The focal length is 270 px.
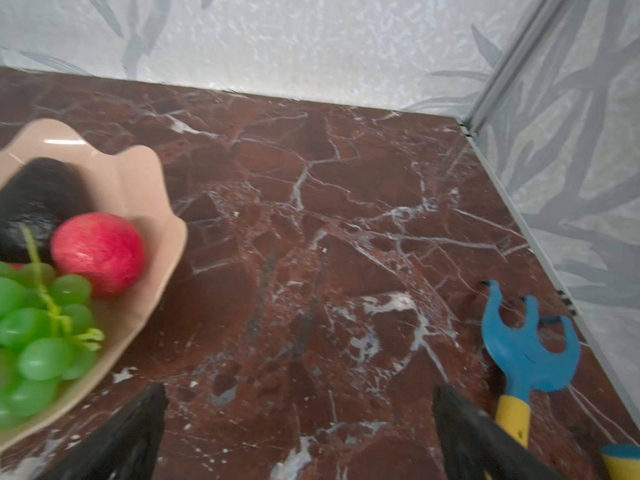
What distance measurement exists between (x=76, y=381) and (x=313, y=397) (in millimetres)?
148

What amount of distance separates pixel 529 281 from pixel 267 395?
29.1 cm

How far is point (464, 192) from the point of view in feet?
1.24

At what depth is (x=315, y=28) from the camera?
409mm

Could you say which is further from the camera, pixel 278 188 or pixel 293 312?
pixel 278 188

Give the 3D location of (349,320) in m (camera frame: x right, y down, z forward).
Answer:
(0.024, 0.067, 0.244)

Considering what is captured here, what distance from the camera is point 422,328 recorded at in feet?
0.83

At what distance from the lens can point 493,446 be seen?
0.229 ft

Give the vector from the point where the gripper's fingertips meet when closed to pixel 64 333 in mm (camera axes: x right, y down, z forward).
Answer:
(-122, -6, 33)

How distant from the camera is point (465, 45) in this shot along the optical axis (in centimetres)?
45.0

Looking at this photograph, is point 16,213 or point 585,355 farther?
point 585,355

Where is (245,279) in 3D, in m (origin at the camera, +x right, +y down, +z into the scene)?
(-0.070, 0.035, 0.246)

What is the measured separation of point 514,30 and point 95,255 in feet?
1.97

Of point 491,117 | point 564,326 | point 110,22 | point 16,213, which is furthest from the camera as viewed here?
point 491,117

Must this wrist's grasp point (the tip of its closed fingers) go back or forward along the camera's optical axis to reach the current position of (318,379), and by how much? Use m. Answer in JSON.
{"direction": "forward", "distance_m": 0.118}

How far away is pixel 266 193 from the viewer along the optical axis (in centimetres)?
31.2

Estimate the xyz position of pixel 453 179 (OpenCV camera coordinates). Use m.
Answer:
(0.179, -0.077, 0.389)

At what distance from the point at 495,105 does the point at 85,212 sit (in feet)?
1.96

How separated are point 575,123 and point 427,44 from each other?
0.23 meters

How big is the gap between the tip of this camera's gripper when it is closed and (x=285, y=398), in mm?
123

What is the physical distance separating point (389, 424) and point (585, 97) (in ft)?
1.44

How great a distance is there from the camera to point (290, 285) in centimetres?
25.2

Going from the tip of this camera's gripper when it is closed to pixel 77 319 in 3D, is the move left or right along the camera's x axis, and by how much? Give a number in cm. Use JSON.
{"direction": "left", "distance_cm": 12.1}

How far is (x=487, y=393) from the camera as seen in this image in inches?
9.14

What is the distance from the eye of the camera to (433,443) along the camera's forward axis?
20.4 centimetres

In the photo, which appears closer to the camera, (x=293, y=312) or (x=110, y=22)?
(x=293, y=312)

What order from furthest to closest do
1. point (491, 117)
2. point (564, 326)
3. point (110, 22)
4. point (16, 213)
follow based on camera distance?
point (491, 117) → point (110, 22) → point (564, 326) → point (16, 213)
